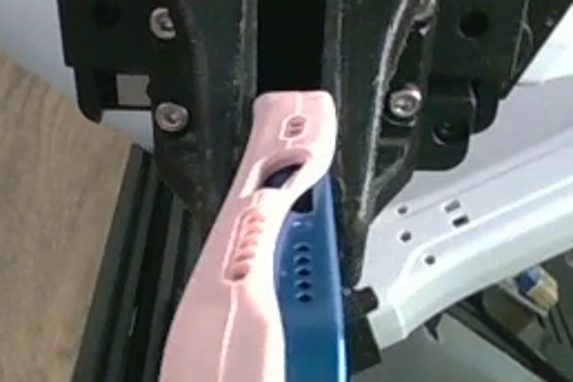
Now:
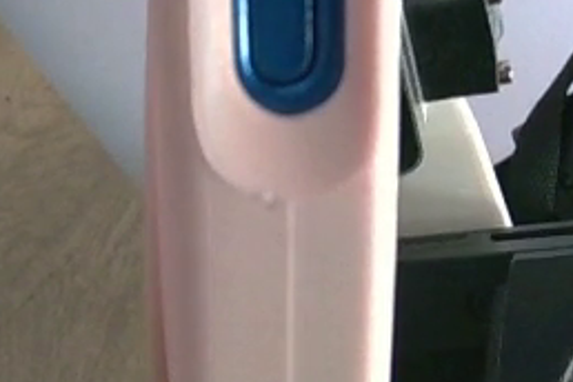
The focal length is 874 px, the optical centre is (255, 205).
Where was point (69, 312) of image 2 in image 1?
out of view
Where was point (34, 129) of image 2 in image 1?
out of view
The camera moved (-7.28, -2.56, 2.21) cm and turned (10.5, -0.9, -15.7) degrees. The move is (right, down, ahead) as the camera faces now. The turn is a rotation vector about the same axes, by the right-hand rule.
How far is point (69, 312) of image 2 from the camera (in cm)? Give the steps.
In image 1: out of view, so can't triangulate
Estimated depth ≈ 52.8 cm
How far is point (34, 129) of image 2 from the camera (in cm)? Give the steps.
In image 1: out of view, so can't triangulate
Estimated depth ≈ 60.4 cm
